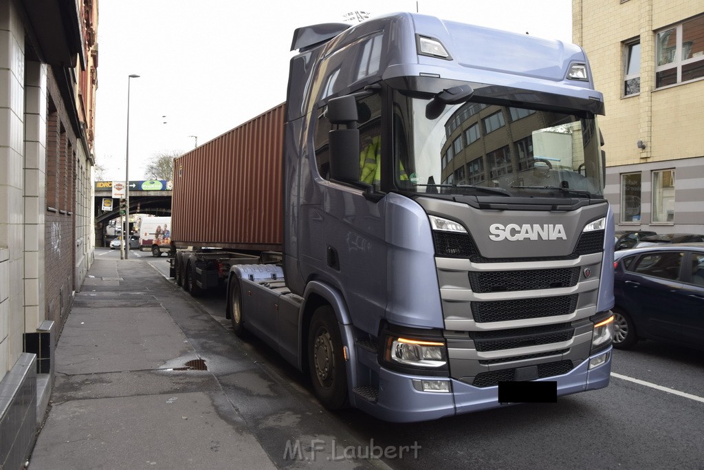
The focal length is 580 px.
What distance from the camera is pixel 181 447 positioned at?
4258mm

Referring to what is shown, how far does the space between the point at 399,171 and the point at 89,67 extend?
1974 centimetres

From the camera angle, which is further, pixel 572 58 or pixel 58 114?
pixel 58 114

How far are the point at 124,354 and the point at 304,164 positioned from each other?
3479 millimetres

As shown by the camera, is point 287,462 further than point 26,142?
No

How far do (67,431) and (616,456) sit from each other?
412 cm

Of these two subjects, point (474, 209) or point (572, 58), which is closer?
point (474, 209)

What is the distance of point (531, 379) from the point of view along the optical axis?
4285 millimetres

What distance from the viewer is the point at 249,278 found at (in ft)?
26.5

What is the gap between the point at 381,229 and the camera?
165 inches

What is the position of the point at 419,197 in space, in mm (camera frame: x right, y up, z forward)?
(464, 262, 4031)

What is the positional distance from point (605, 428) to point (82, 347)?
20.1ft

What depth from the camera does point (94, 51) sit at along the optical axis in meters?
21.6

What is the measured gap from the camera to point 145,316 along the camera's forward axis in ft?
33.2

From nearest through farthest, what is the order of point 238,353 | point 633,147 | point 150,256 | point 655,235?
point 238,353
point 655,235
point 633,147
point 150,256

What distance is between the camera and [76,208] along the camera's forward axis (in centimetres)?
1347

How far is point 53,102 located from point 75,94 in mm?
3884

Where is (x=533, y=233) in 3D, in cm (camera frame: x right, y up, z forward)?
(130, 1, 418)

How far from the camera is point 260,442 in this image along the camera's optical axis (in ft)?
14.7

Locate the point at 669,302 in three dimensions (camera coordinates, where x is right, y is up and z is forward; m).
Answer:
(3.74, -0.79, 6.86)

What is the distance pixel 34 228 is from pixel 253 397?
2518mm

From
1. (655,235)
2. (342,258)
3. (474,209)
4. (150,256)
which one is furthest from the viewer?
(150,256)

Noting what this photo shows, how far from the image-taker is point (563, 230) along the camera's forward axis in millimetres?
4316
